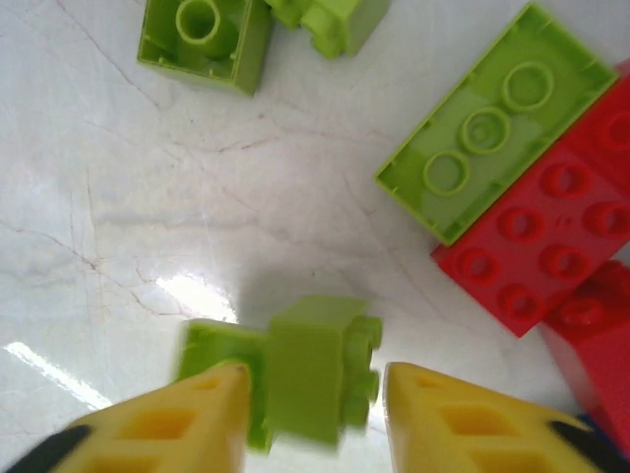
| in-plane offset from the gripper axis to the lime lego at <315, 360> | Left by 0.000 meters, up by 0.005 meters. |
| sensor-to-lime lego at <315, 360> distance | 0.094 meters. |
